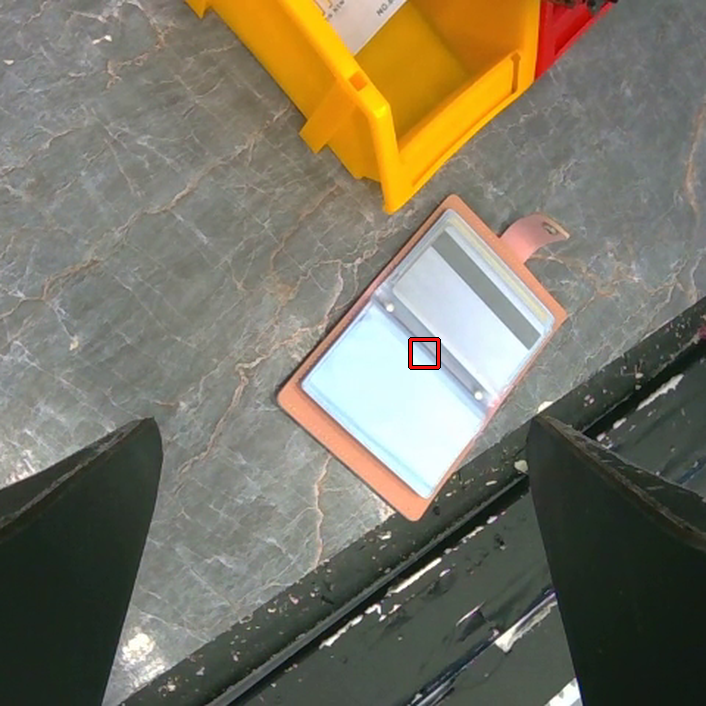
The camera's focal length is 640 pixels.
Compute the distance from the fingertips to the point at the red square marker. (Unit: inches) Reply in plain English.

Distance from the claw tips to the point at the red square marker is estimated at 8.2 inches.

